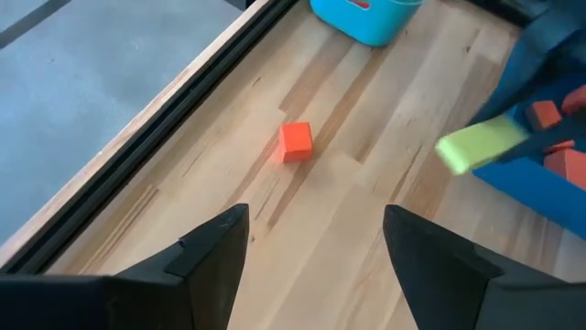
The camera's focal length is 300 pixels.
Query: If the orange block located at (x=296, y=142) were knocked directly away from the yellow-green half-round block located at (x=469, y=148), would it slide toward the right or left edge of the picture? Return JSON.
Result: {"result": "left"}
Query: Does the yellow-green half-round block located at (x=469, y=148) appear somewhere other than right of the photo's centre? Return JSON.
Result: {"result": "no"}
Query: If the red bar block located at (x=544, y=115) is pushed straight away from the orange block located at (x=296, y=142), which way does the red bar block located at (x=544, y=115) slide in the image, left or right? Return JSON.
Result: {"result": "right"}
